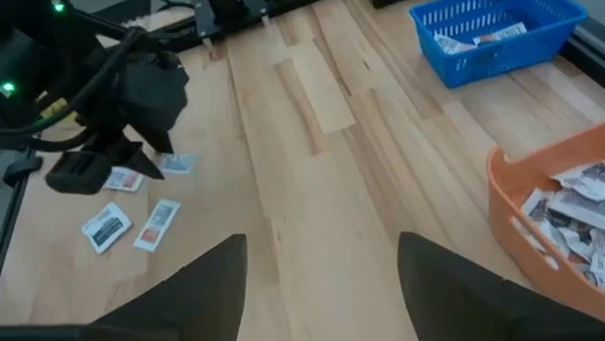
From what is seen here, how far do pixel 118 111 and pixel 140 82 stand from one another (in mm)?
34

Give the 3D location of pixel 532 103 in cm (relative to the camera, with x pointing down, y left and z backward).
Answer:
(-7.3, -25.2, -41.6)

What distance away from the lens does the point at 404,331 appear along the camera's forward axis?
300 mm

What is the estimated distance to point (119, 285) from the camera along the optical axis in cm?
38.5

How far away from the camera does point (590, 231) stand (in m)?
0.304

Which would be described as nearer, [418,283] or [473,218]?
[418,283]

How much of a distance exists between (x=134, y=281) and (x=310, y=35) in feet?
1.433

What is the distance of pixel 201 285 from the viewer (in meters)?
0.069

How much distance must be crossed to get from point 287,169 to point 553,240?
265 mm

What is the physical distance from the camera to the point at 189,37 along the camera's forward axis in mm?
642

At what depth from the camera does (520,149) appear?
383 millimetres

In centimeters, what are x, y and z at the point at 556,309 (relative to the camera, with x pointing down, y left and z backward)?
(2.4, -4.3, -6.3)

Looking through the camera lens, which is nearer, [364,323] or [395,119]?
[364,323]

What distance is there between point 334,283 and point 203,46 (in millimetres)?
490

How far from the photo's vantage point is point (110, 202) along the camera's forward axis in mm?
464

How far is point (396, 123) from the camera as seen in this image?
44.1cm

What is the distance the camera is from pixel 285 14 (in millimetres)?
652

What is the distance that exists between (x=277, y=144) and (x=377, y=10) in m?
0.295

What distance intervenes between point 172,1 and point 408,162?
2.067 ft

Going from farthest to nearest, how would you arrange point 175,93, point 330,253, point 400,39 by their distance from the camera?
1. point 400,39
2. point 330,253
3. point 175,93

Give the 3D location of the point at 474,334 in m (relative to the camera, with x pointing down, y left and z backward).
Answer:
(0.031, -0.032, -0.069)

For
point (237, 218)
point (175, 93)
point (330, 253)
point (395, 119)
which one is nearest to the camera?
point (175, 93)
